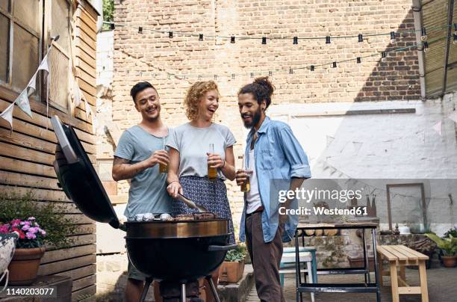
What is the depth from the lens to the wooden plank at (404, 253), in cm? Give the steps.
Opposite edges: (391, 245), (416, 260)
Physical size across the view: about 30.3 cm
Size in the image = sqrt((416 - 391)^2 + (260 - 245)^2) = 29 px
Focal length: about 470 px
Depth = focal length * physical size / size in the image = 470 * 30.3 / 29 = 491.1 cm
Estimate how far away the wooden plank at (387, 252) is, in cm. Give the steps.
Opposite edges: (377, 245), (397, 261)
Physical size across the view: about 27.5 cm
Size in the image = sqrt((397 - 377)^2 + (261 - 245)^2) = 26 px
Depth = focal length * physical size / size in the image = 470 * 27.5 / 26 = 497.1 cm
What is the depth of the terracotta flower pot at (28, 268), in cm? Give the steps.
Opposite edges: (31, 248), (18, 285)
Physical size across the view: about 25.6 cm
Size in the image = sqrt((31 - 18)^2 + (285 - 248)^2) = 39 px
Depth = focal length * physical size / size in the image = 470 * 25.6 / 39 = 308.5 cm
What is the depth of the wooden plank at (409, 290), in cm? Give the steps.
Opposite edges: (398, 290), (420, 290)
Physical size across the view: about 22.5 cm
Size in the image = 420 - 398 = 22 px
Depth = focal length * physical size / size in the image = 470 * 22.5 / 22 = 480.7 cm
